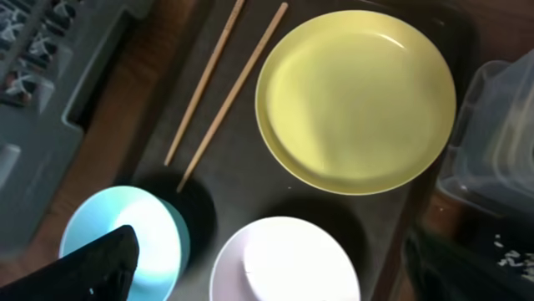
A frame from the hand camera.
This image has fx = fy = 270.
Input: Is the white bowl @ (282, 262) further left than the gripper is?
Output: No
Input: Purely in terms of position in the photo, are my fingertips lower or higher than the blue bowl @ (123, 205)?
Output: Lower
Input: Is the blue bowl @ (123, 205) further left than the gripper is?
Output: Yes
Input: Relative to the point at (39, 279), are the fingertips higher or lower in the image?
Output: Higher
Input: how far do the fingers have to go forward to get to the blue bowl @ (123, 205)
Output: 154 mm
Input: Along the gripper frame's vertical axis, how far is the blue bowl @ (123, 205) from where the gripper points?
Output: Down: 95 mm
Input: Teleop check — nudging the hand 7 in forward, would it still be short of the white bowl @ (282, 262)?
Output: No
